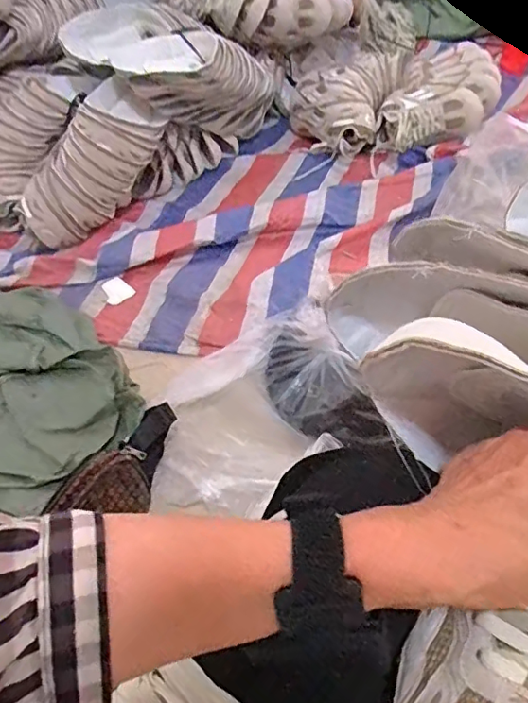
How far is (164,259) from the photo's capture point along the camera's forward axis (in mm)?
1182

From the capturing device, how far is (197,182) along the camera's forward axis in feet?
4.53

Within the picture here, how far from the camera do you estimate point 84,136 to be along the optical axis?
3.815 ft

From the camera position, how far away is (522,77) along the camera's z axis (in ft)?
5.36

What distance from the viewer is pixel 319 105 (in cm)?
133.3

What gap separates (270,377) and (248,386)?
4.1 centimetres

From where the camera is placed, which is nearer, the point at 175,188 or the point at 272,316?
the point at 272,316

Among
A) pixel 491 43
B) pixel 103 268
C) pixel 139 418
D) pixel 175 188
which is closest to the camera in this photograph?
pixel 139 418

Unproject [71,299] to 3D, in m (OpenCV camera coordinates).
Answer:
(-0.405, -0.110, 1.147)

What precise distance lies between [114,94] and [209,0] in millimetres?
450

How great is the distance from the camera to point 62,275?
1.22 metres

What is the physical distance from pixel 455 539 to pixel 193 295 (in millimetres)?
958

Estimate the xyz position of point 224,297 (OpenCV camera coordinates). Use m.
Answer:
(-0.080, -0.111, 1.109)

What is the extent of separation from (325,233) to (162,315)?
0.41m

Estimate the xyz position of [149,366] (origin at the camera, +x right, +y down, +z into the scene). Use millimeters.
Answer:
(-214, 27, 1013)

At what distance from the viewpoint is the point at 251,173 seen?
1412 mm

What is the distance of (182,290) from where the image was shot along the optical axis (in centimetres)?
113.1

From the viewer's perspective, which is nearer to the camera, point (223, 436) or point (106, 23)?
point (223, 436)

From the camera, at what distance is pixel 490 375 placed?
327mm

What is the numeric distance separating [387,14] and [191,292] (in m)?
1.39

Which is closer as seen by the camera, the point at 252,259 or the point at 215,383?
the point at 215,383

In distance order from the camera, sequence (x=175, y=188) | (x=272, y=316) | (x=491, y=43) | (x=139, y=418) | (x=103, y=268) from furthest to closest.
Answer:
1. (x=491, y=43)
2. (x=175, y=188)
3. (x=103, y=268)
4. (x=272, y=316)
5. (x=139, y=418)

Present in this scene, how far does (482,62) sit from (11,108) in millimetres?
1098
